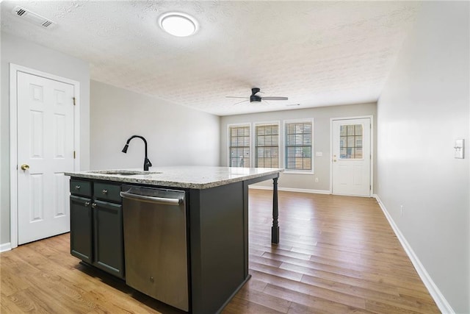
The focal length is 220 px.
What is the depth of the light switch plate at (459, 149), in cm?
131.8
